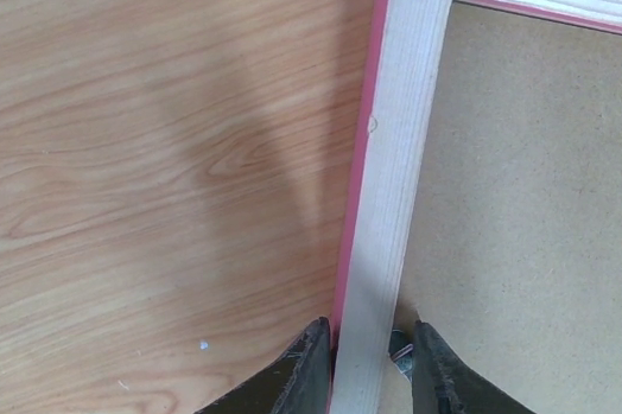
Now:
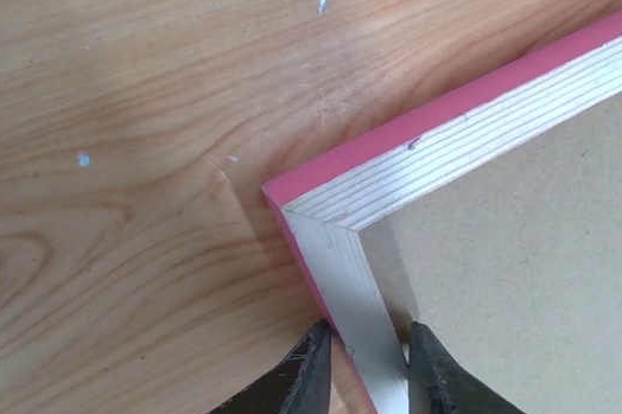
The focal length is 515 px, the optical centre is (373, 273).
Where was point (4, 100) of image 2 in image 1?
[157, 310]
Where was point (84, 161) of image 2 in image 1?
[204, 346]
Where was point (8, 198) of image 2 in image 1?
[153, 368]
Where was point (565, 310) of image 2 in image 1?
out of view
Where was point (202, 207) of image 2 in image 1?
hidden
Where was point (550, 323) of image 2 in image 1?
out of view
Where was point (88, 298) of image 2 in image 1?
out of view
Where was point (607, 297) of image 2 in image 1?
out of view
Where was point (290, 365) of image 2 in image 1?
on the gripper
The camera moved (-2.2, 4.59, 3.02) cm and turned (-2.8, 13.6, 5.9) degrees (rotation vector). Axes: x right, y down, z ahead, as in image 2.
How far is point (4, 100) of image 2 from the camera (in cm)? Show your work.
In image 1: (157, 310)
Lens distortion: too large to triangulate
Depth by eye ≈ 9.9 cm
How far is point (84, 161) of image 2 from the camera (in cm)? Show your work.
In image 1: (204, 346)
Lens distortion: small
Corrected for the turn = (204, 346) rotated by (2.8, -13.6, -5.9) degrees = (65, 353)
Parallax in y = 353 - 161 = 192 px
Pixels from centre = 353 - 273 = 80 px
Depth = (focal length · move down - pixels from centre · move ahead) / parallax = (515 · 4.59 - 80 · 3.02) / 192 = (2363.85 - 241.6) / 192 = 2122.25 / 192 = 11.1 cm
